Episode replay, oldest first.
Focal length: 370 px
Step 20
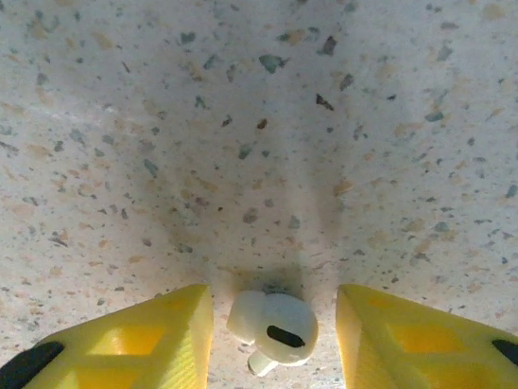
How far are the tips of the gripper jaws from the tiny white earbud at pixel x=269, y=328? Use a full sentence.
The Euclidean distance from the gripper fingertips to the tiny white earbud at pixel x=269, y=328 is 0.8 cm.
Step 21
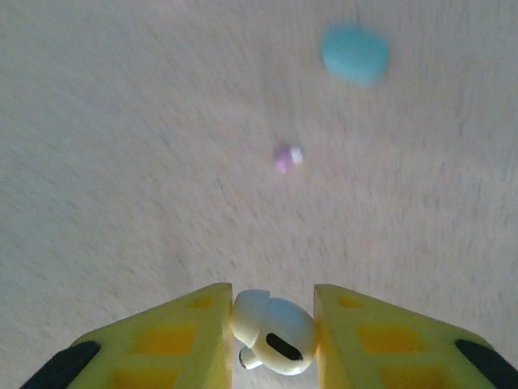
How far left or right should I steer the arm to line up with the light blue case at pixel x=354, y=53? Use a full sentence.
For the fingers to line up with the light blue case at pixel x=354, y=53, the hand should shift 7.1 cm right.
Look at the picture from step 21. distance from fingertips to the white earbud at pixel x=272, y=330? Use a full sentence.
The distance separating the white earbud at pixel x=272, y=330 from the fingertips is 1.3 cm.
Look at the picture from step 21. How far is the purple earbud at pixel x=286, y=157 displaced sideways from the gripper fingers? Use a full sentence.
Centering the tool tip on the purple earbud at pixel x=286, y=157 calls for a sideways translation of 1.3 cm right.
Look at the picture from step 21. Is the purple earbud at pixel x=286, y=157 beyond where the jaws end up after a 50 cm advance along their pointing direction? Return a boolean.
False
